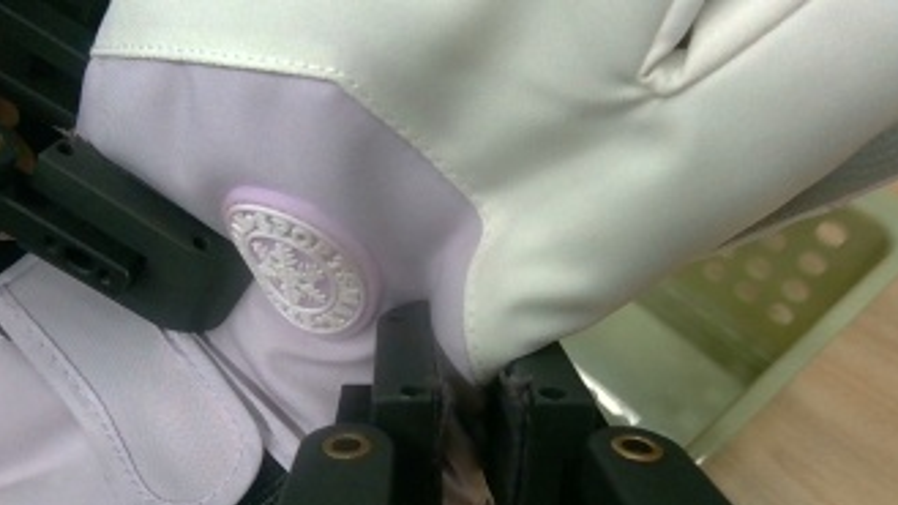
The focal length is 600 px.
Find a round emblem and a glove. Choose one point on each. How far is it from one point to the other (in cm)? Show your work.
Round emblem: at (307, 277), depth ≈ 8.9 cm
Glove: at (481, 156), depth ≈ 7.4 cm
Offset in the image plane ≈ 2.8 cm
Depth offset = 8.9 − 7.4 = 1.5 cm
Total distance = √(offset in the image plane² + depth offset²) = √(2.8² + 1.5²) = 3.2 cm
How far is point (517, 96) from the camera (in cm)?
7.0
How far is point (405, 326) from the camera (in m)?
0.089
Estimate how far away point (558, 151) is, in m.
0.073
